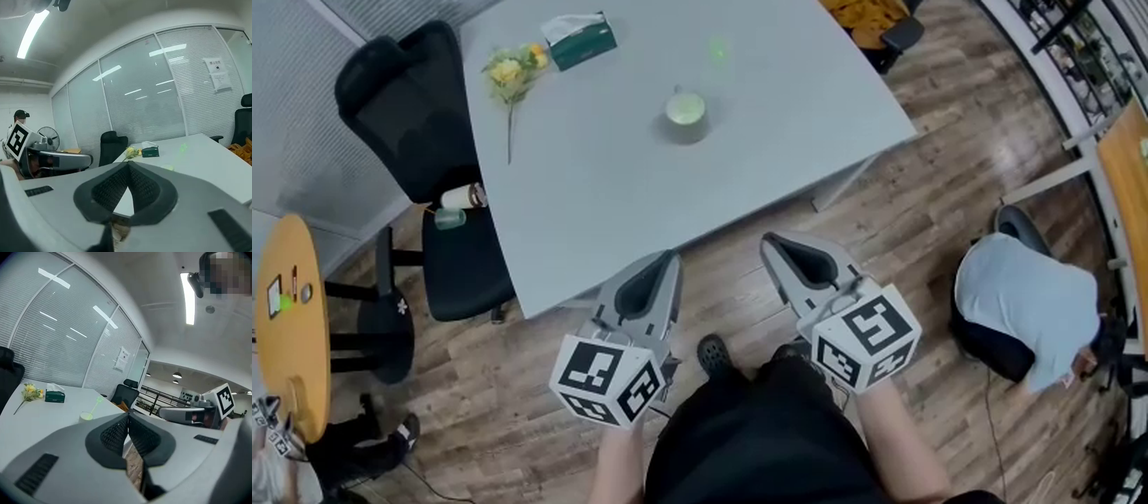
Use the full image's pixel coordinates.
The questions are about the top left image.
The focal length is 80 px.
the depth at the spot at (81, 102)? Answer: 1.63 meters
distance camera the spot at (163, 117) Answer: 1.09 meters
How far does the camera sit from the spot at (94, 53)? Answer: 1.36 meters
